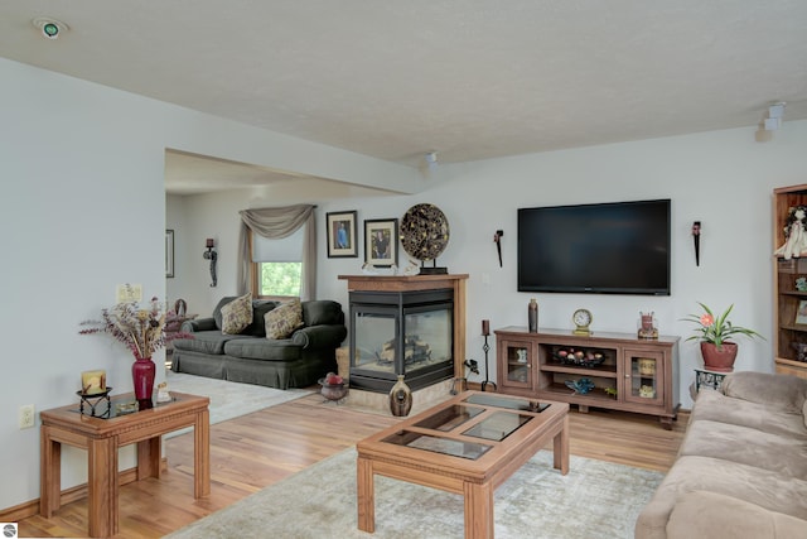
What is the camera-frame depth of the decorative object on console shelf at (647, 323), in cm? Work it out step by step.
Opposite edges: (648, 311), (648, 339)
True size across the line of sight ≈ 23.3 cm
Apparent size = 339 - 311 = 28 px
Focal length ≈ 540 px
Distance = focal length × true size / apparent size = 540 × 23.3 / 28 = 449.4 cm
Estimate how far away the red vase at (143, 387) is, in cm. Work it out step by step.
Opposite edges: (143, 358), (143, 410)
True size across the line of sight ≈ 29.5 cm
Apparent size = 410 - 358 = 52 px
Distance = focal length × true size / apparent size = 540 × 29.5 / 52 = 306.3 cm
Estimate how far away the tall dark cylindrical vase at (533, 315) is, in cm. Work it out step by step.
Opposite edges: (533, 298), (533, 332)
True size across the line of sight ≈ 32.7 cm
Apparent size = 332 - 298 = 34 px
Distance = focal length × true size / apparent size = 540 × 32.7 / 34 = 519.4 cm
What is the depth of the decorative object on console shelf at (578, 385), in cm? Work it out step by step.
Opposite edges: (568, 388), (594, 383)
True size across the line of sight ≈ 23.3 cm
Apparent size = √((594 - 568)² + (388 - 383)²) = 26 px
Distance = focal length × true size / apparent size = 540 × 23.3 / 26 = 483.9 cm
